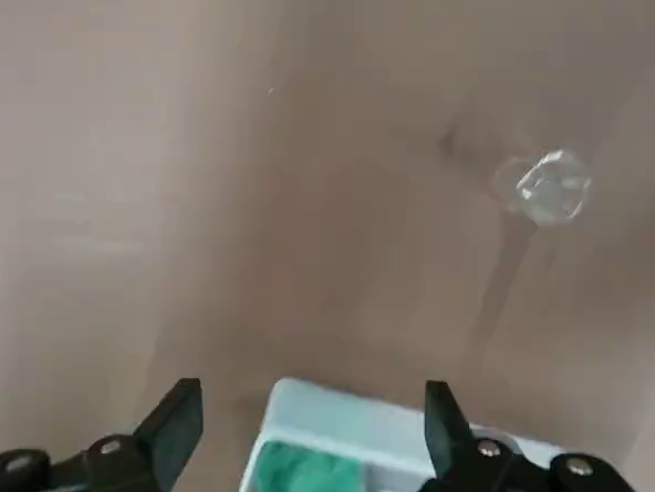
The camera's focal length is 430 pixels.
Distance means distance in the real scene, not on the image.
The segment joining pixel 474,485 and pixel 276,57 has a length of twelve inches.
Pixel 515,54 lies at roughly thirteen inches from the camera.
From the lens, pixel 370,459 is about thirteen inches away.
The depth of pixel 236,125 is thirteen inches.
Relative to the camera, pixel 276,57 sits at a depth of thirteen inches.
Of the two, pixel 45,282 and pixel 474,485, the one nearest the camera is pixel 474,485.
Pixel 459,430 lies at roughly four inches from the camera.
